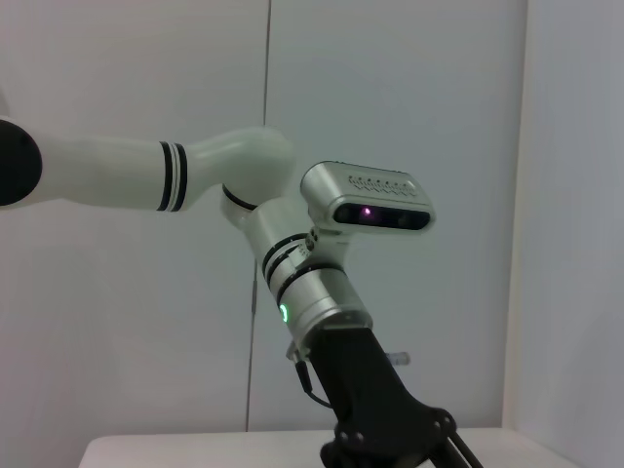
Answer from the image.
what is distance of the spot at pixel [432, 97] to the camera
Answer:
0.825 m
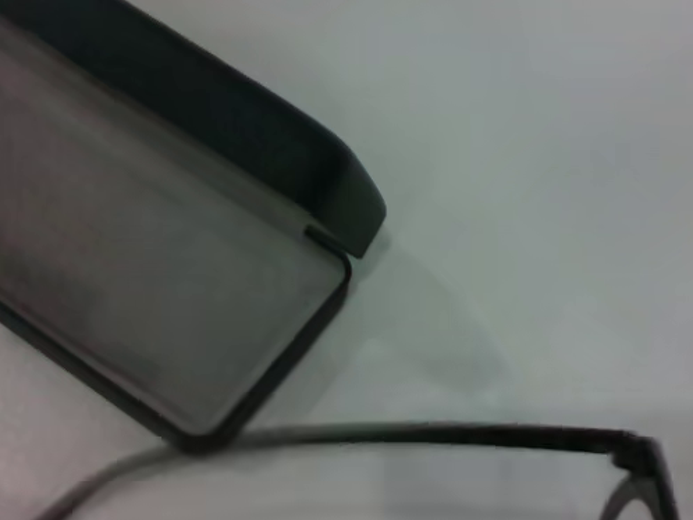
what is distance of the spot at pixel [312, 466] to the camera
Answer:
0.226 m
